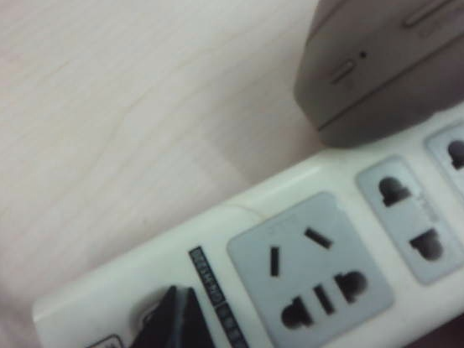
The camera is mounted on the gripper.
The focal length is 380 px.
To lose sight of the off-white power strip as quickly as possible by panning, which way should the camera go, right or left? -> left
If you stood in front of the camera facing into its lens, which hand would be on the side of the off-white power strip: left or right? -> left
